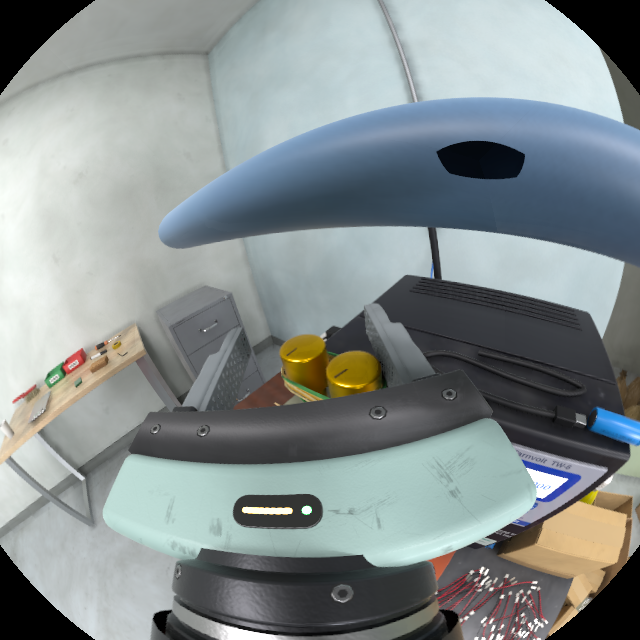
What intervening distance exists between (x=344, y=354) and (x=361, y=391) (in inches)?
1.00

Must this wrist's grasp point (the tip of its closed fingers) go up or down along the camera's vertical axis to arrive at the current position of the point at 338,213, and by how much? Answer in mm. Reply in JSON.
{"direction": "up", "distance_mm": 18}

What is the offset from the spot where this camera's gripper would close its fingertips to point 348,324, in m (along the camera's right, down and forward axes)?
(0.036, -0.002, 0.062)

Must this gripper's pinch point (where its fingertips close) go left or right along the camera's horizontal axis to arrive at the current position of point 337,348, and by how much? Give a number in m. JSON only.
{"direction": "right", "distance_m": 0.024}

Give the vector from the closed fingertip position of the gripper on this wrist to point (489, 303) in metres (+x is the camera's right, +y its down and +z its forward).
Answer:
(0.181, -0.023, 0.042)

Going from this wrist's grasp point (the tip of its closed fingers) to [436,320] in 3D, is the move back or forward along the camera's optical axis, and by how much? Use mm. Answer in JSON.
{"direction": "forward", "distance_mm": 37}

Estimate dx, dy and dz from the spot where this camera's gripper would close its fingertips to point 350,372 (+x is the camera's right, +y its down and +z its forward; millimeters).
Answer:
(25, 20, -39)

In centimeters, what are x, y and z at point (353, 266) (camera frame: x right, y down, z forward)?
(17.0, -27.1, 116.7)

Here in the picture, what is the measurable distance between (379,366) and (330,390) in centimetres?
2.8

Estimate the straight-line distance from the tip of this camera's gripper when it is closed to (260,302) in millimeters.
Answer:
1930

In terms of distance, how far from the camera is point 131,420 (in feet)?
4.149

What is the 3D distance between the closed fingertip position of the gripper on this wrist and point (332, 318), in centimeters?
132.2

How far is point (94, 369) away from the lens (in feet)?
2.481

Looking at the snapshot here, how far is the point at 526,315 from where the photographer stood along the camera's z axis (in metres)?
0.162

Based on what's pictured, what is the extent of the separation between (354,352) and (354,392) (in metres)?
0.026

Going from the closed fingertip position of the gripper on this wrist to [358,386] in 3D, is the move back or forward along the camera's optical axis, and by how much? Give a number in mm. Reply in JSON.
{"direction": "back", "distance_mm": 46}

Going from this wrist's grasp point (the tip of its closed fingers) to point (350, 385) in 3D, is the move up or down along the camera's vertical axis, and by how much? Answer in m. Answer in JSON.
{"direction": "down", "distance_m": 0.025}

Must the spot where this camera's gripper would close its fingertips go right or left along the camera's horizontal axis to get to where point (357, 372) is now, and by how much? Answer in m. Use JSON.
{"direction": "right", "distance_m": 0.028}

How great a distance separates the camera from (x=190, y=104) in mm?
1027

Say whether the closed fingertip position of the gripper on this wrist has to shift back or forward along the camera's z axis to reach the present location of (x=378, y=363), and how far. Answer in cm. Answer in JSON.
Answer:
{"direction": "back", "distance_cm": 3.6}
